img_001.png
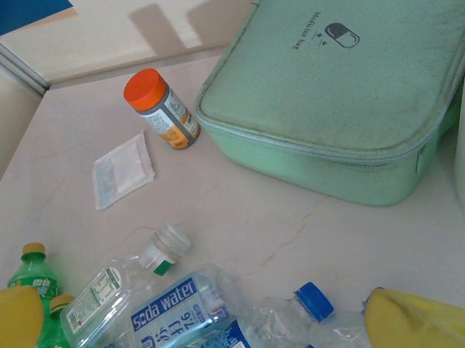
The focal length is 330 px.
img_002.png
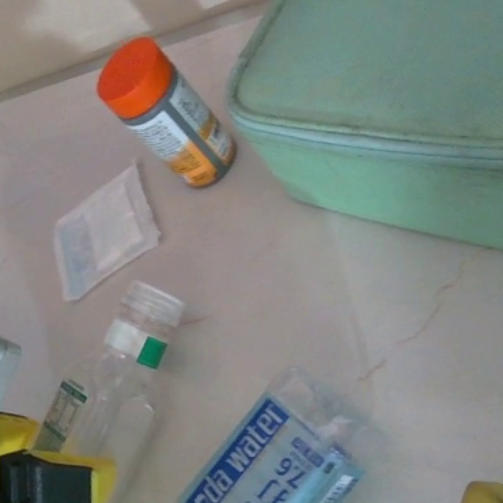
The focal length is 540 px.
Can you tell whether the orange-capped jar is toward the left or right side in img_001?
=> left
